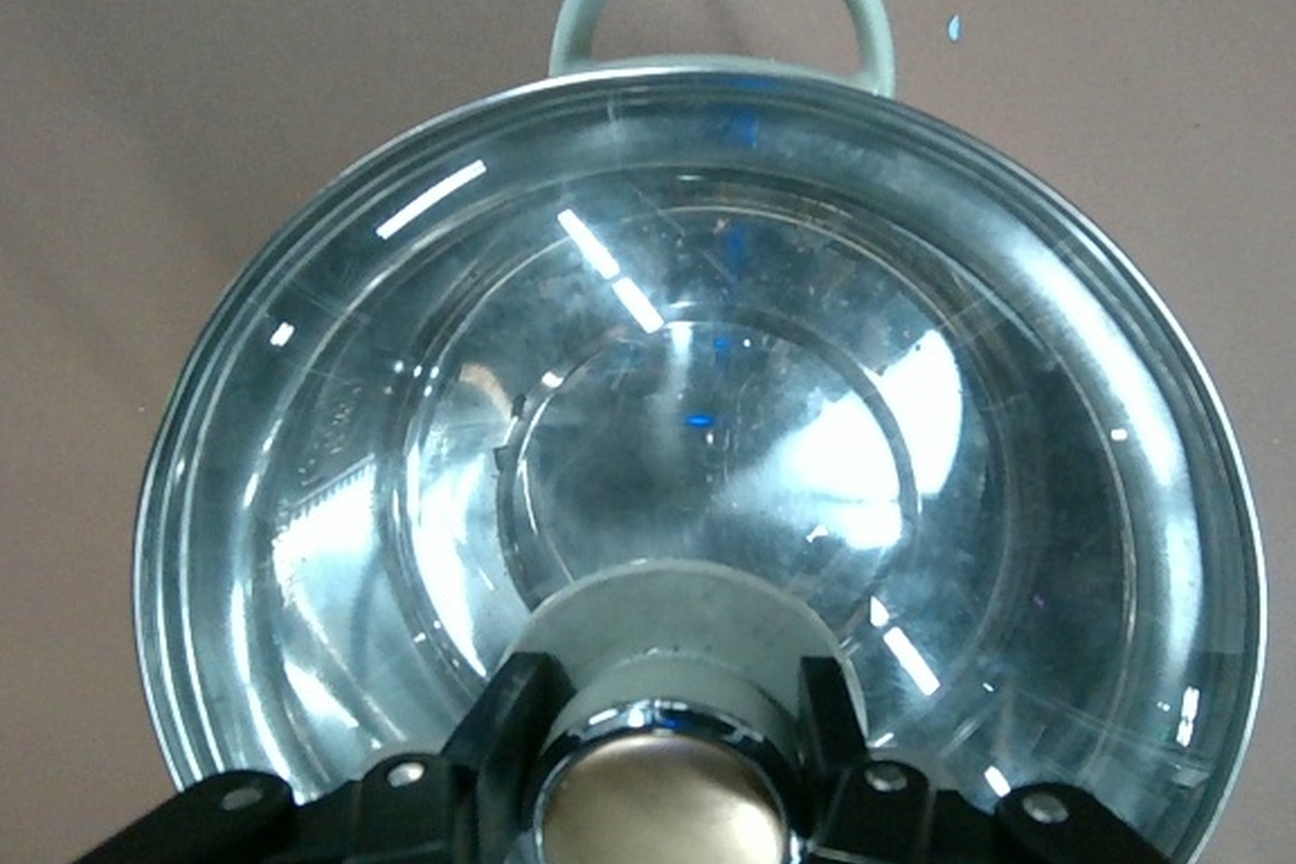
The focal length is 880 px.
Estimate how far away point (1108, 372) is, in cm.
18.3
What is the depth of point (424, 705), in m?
0.219
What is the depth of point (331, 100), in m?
0.306
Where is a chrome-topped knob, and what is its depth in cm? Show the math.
Position in the image: (664, 811)
Edge pixels: (536, 832), (786, 832)
Size in the image = 786 − 536 = 250 px
True size ≈ 3.8 cm
Distance = focal length × true size ÷ size in the image = 880 × 3.8 ÷ 250 = 13.4 cm
